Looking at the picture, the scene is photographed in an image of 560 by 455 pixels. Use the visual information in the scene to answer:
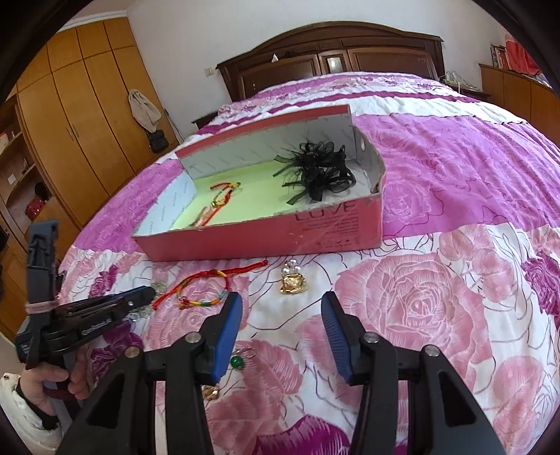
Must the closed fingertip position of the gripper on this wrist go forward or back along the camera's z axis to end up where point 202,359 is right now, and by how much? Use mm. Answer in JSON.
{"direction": "back", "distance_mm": 62}

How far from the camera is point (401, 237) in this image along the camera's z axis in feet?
0.52

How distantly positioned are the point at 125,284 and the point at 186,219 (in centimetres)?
12.8

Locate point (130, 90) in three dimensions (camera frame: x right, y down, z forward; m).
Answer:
(-1.523, -1.554, 1.350)

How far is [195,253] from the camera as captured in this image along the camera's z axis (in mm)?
207

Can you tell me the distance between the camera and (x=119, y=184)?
1.53 metres

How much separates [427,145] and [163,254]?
15.33 inches

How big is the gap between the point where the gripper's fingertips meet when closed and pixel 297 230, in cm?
5.6

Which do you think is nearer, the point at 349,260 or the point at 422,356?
the point at 422,356

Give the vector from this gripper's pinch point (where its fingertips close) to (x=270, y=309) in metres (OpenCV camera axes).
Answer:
(-0.008, 0.012, 0.023)

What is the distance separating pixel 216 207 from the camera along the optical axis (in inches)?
10.96

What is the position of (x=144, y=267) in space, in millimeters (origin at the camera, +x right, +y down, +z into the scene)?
(-174, 31, 235)

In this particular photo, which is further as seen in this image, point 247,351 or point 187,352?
point 247,351

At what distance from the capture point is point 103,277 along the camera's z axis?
252mm

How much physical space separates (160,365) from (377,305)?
0.418 feet

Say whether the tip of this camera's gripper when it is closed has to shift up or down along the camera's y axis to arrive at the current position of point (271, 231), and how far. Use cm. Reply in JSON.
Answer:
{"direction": "up", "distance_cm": 4.5}

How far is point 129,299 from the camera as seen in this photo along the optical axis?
0.555 ft

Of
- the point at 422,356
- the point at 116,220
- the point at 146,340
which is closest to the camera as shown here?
the point at 422,356

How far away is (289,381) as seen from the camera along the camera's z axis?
10.9 cm

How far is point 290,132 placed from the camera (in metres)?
0.25

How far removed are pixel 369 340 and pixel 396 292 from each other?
2.82 inches

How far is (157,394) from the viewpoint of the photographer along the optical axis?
114 mm

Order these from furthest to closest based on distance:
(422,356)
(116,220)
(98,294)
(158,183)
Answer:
(158,183) → (116,220) → (98,294) → (422,356)

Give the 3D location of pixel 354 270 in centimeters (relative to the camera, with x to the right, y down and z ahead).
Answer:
(5.5, 2.0, 15.4)

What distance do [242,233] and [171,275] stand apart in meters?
0.11

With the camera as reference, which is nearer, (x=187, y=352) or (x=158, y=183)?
(x=187, y=352)

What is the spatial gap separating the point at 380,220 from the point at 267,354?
12.2 centimetres
